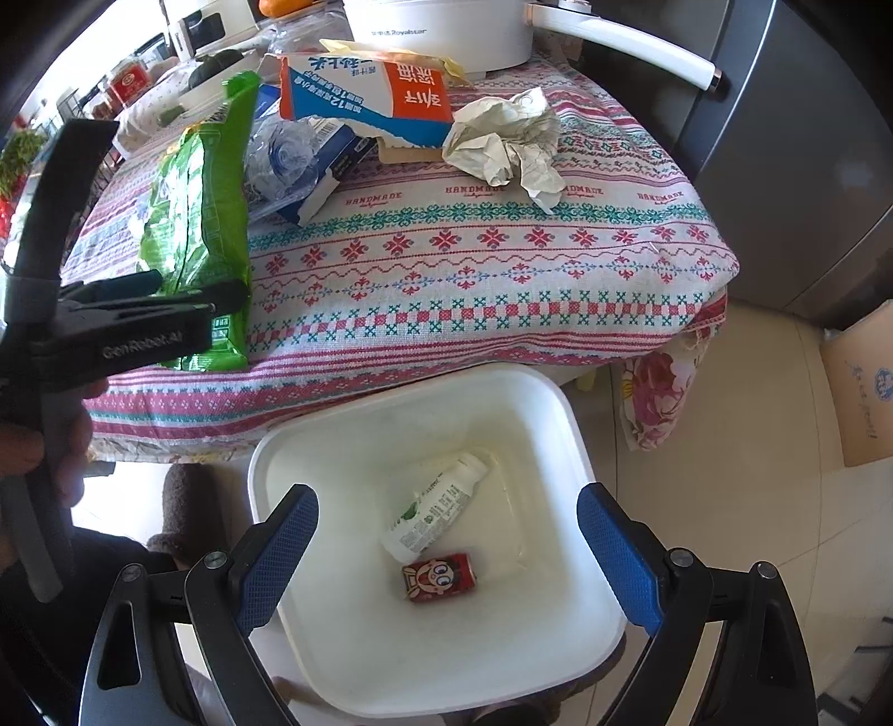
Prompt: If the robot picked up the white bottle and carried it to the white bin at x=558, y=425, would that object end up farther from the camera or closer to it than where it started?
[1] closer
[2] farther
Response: 1

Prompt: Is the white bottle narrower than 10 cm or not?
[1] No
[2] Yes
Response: 2

